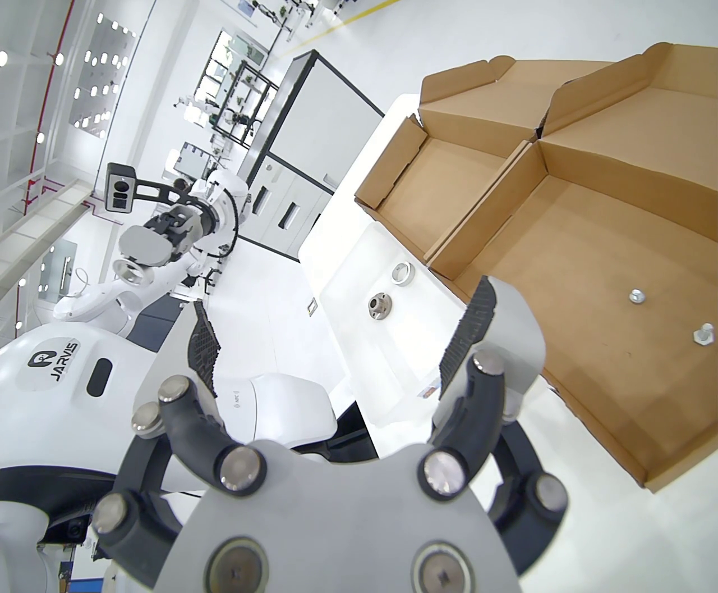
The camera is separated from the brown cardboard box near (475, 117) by 423 millimeters.
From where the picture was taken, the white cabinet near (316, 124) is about 980 millimeters away.
